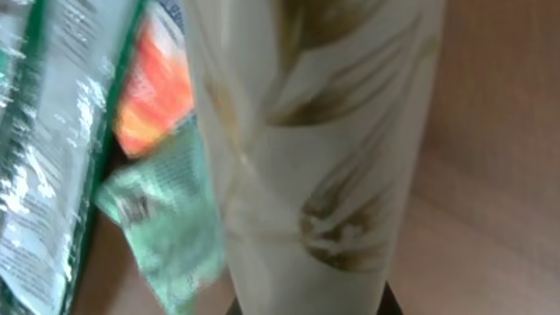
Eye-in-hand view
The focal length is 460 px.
The spot at pixel (546, 111) sits 154 mm from the camera.
In this image, the depth of the spot at pixel (161, 79) is roughly 189 mm.
From where the picture was taken, the spot at pixel (546, 289) is about 168 mm away.
Of the spot at pixel (86, 182) and the spot at pixel (546, 198), the one farther from the camera is the spot at pixel (86, 182).
Measured from the camera, the spot at pixel (104, 303) is 283 mm away.
The spot at pixel (430, 147) sits 175 mm from the camera.
The real-world distance between the spot at pixel (430, 147) and the spot at pixel (104, 303) is approximately 216 mm.
